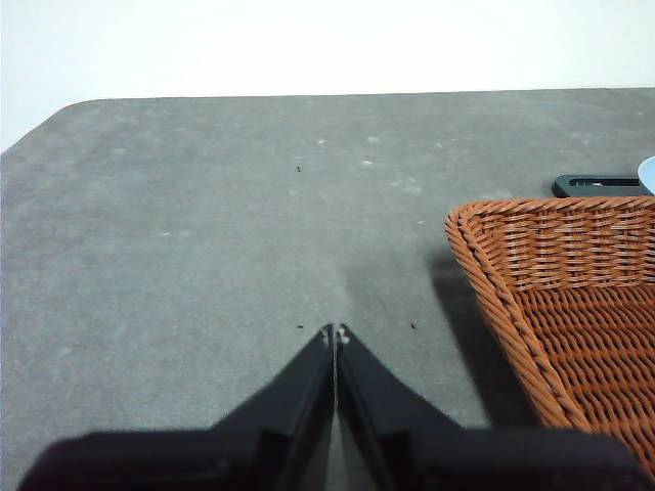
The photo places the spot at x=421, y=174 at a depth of 49.5 centimetres.
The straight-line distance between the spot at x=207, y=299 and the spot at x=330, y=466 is 15.0 centimetres.
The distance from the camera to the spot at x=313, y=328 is 30.1 centimetres.
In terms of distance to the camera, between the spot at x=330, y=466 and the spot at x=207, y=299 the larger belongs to the spot at x=207, y=299.
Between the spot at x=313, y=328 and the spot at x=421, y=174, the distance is 25.7 centimetres.
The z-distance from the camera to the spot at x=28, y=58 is 65.9 centimetres.
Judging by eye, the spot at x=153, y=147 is 55.0 centimetres from the camera.
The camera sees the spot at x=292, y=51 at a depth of 69.5 centimetres.
